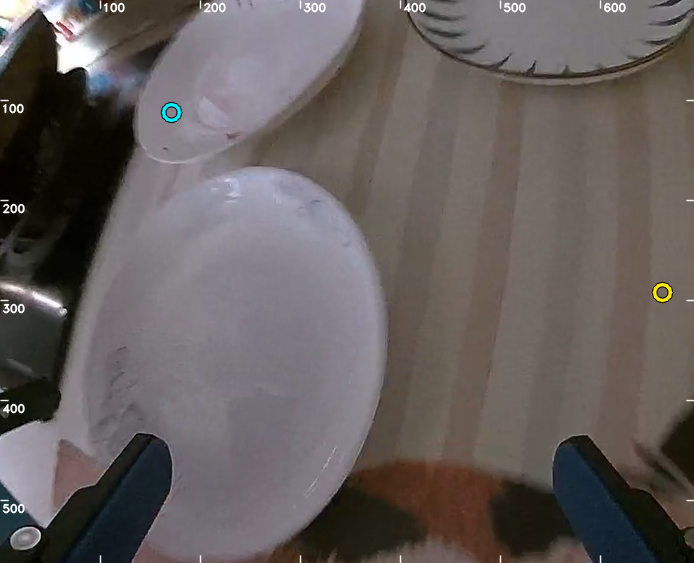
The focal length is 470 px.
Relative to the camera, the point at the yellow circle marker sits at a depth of 16.7 cm.
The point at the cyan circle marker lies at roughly 34.6 cm from the camera.
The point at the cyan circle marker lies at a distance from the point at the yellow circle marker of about 36.2 cm.
